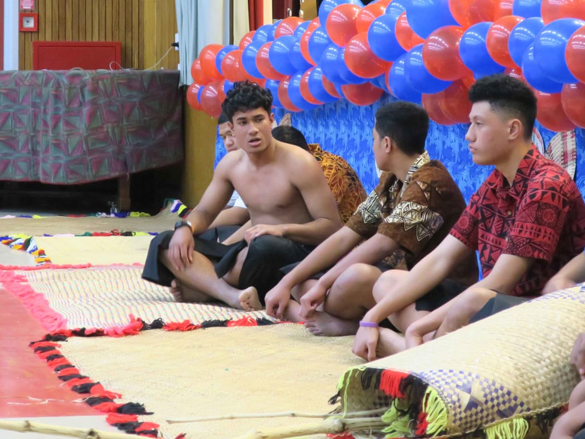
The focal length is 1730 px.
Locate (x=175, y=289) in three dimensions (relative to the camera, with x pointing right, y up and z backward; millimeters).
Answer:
(-504, -300, -7433)

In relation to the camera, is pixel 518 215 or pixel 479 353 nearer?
pixel 479 353

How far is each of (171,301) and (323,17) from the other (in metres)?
1.79

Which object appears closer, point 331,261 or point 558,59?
point 558,59

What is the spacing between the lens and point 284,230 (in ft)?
22.7

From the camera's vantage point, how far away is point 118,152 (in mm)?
14415

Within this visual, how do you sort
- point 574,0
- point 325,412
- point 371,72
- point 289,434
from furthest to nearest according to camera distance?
point 371,72, point 574,0, point 325,412, point 289,434

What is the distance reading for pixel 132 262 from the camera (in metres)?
9.74

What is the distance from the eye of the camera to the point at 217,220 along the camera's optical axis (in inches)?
342

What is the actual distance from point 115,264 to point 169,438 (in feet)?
18.4

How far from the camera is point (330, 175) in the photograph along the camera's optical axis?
7516 millimetres

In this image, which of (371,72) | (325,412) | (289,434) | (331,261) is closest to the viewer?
(289,434)

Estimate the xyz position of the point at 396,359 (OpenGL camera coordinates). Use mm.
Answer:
(222, -298, -3683)

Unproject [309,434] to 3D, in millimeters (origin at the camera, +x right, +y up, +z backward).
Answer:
(35, -443, -3570)

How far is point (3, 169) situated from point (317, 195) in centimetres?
797

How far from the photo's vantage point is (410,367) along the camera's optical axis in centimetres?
353

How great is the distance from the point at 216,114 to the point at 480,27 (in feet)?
20.0

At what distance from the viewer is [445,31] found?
20.2 ft

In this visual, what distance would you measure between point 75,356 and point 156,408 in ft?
3.68

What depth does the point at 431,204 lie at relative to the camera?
18.8ft

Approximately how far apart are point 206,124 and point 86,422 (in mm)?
9879

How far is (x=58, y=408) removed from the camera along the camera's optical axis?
433 centimetres

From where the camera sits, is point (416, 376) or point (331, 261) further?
point (331, 261)
